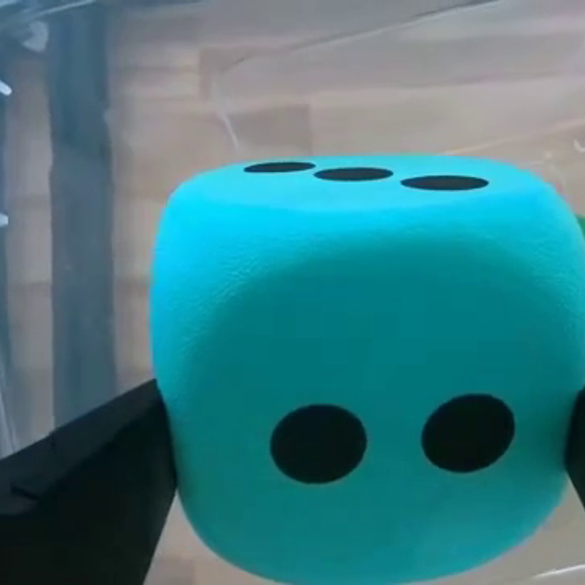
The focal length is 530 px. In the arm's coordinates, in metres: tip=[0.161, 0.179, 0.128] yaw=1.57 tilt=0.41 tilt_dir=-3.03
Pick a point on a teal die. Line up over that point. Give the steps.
Teal die: at (363, 366)
Spot straight below the gripper: (375, 388)
Error right in the image ≈ -0.003 m
Error up in the image ≈ 0.007 m
Image right, in the arm's axes = (cos(yaw), sin(yaw)) = (cos(1.57), sin(1.57)) = (0.001, 1.000)
Image up, in the arm's axes = (-sin(yaw), cos(yaw)) = (-1.000, 0.001)
Move = error right × image right + error up × image up = -0.003 × (0.001, 1.000) + 0.007 × (-1.000, 0.001) = (-0.007, -0.003) m
New position = tip + move = (0.161, 0.179) + (-0.007, -0.003) = (0.154, 0.176) m
Length of the move = √((-0.007)² + (-0.003)²) = 0.008 m
Lined up before the move (within 0.02 m)? 0.008 < 0.02, so yes
